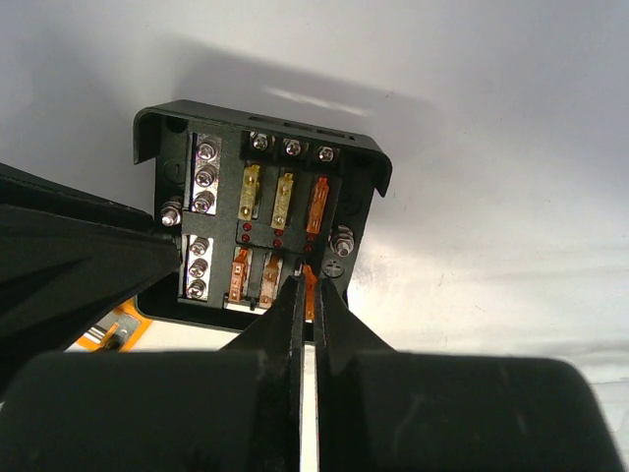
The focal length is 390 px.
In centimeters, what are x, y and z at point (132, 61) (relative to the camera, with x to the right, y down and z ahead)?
(-7.0, -6.7, 14.4)

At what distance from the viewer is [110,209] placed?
0.148 m

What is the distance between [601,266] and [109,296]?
21.9cm

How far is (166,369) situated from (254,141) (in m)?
0.118

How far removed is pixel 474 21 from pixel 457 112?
3.2 cm

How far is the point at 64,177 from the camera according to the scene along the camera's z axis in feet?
0.536

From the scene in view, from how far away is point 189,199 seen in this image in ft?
0.469

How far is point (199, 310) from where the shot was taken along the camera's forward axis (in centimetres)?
16.1

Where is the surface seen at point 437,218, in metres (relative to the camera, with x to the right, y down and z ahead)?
(0.055, -0.009, 0.175)

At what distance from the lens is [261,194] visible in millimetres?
143

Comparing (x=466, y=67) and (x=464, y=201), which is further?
(x=464, y=201)

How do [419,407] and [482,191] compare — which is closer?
[419,407]

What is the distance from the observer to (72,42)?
141 millimetres

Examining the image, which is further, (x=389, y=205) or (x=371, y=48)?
(x=389, y=205)

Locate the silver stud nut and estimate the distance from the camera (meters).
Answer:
(341,241), 0.155 meters

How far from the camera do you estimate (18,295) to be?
0.355 feet

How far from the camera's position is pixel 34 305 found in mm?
113

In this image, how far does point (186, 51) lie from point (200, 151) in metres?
0.041
